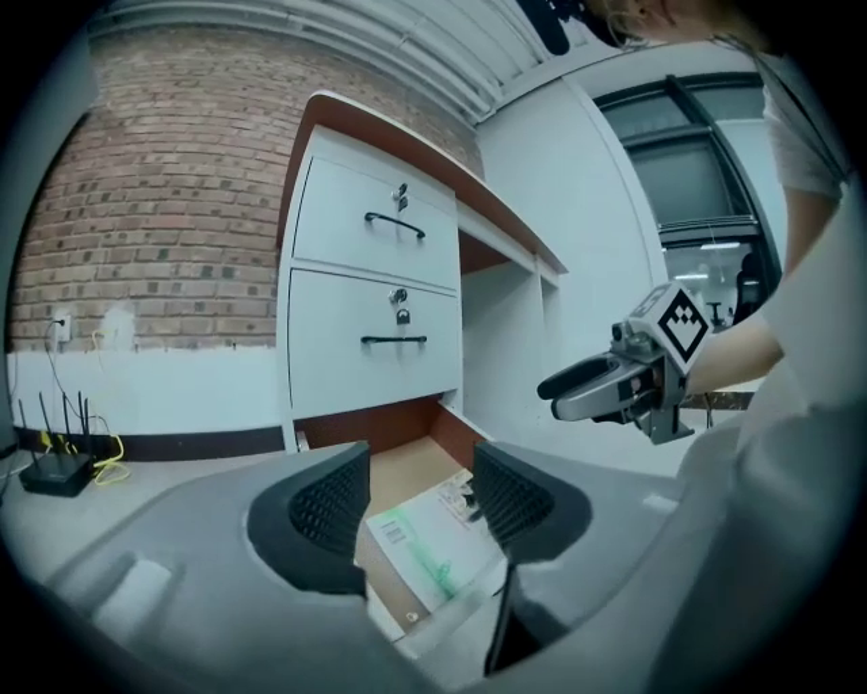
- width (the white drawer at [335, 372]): 18.2 centimetres
